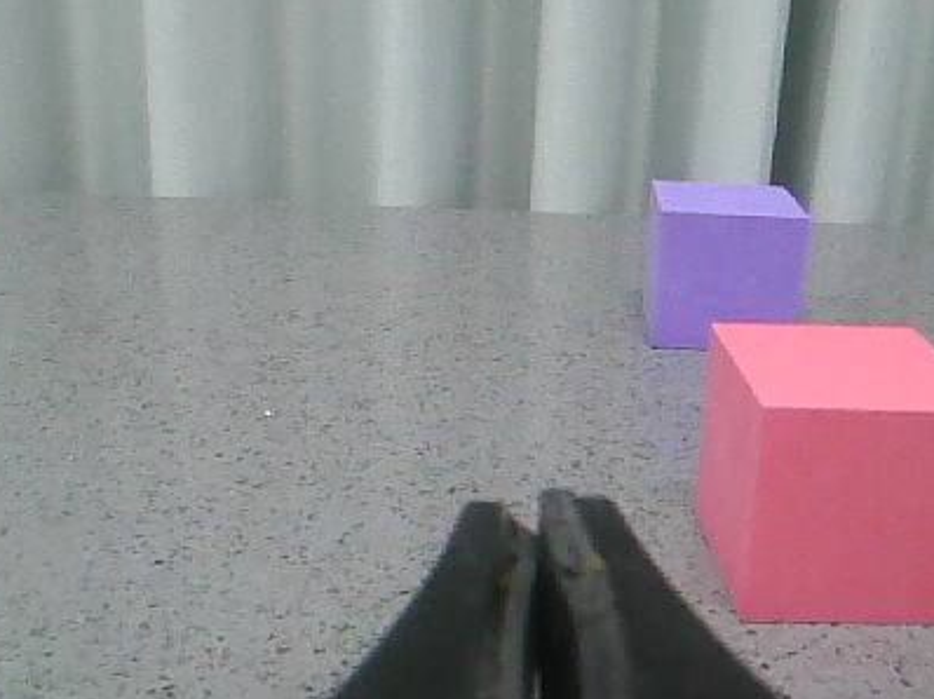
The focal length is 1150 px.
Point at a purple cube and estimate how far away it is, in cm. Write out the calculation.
Position in the image: (723, 263)
Edge pixels: (649, 264), (806, 269)
Size in pixels = √((806 - 649)² + (269 - 264)²) = 157 px
True size ≈ 6.5 cm
Distance = focal length · true size / size in pixels = 1150 · 6.5 / 157 = 47.6 cm
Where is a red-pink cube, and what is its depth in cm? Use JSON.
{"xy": [848, 472], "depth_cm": 28.6}
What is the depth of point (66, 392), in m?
0.419
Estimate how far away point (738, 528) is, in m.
0.303
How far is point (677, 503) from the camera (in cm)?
35.7
